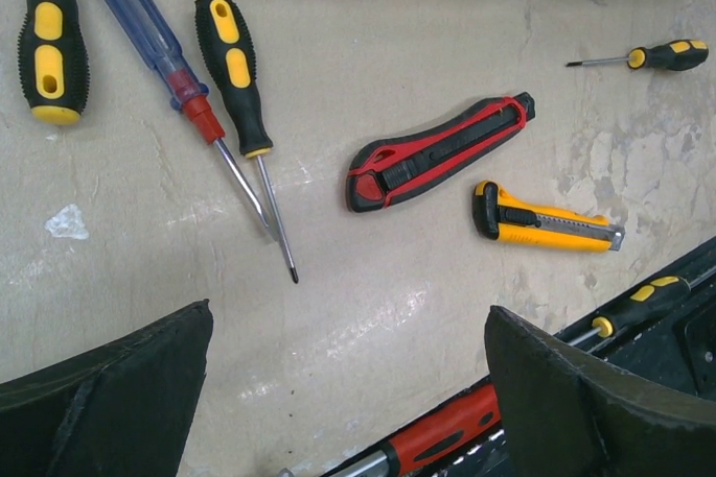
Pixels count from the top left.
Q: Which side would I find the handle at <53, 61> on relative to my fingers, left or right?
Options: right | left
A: left
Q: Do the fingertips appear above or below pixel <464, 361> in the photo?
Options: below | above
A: above
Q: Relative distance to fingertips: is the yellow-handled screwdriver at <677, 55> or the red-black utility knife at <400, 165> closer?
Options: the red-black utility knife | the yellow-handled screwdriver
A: the red-black utility knife
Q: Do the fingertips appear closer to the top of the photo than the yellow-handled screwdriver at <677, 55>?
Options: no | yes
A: no
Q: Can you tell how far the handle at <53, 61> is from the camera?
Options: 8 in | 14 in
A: 8 in
